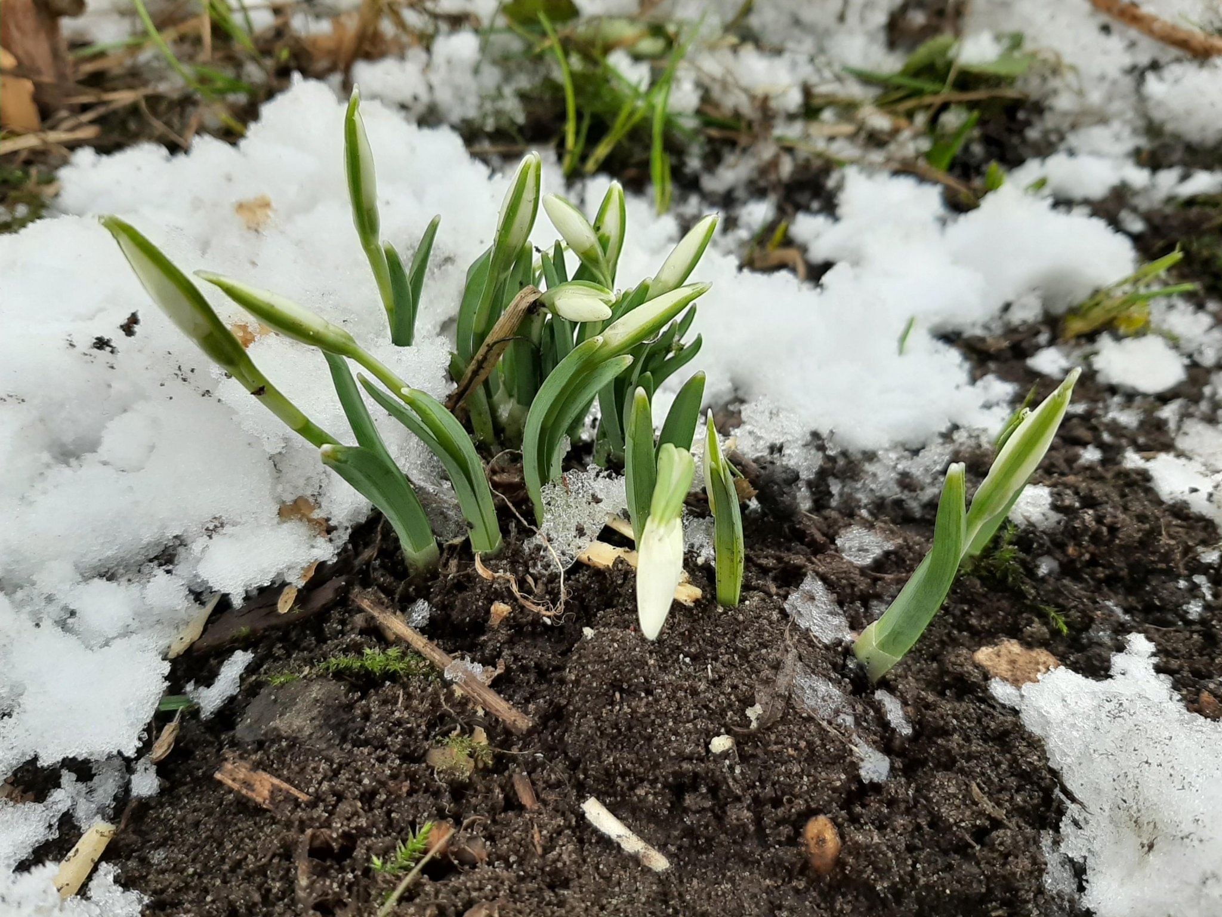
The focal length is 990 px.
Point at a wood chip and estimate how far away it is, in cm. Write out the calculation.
Position in the image: (445, 664)
Opposite edges: (357, 593), (528, 730)
Span in the image = sqrt((528 - 357)**2 + (730 - 593)**2) = 219 px
Actual span ~ 4.8 cm
Distance from the camera = focal length * actual span / span in the image = 990 * 4.8 / 219 = 21.7 cm
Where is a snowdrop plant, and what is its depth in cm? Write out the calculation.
Position in the image: (238, 366)
Opposite edges: (104, 217), (437, 547)
Span in the image = sqrt((437 - 104)**2 + (547 - 217)**2) = 469 px
Actual span ~ 9.1 cm
Distance from the camera = focal length * actual span / span in the image = 990 * 9.1 / 469 = 19.2 cm
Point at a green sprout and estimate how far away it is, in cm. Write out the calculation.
Position in the image: (963, 533)
Opposite edges: (868, 673), (1076, 369)
Span in the image = sqrt((1076 - 868)**2 + (673 - 369)**2) = 368 px
Actual span ~ 7.2 cm
Distance from the camera = focal length * actual span / span in the image = 990 * 7.2 / 368 = 19.4 cm
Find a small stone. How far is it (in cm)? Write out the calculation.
Position in the image: (1014, 661)
Opposite edges: (972, 658), (1060, 664)
Span in the image = sqrt((1060 - 972)**2 + (664 - 658)**2) = 88 px
Actual span ~ 2.0 cm
Distance from the camera = focal length * actual span / span in the image = 990 * 2.0 / 88 = 22.5 cm
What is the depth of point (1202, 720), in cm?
21.1
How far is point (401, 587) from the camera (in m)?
0.23
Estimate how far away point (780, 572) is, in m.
0.24
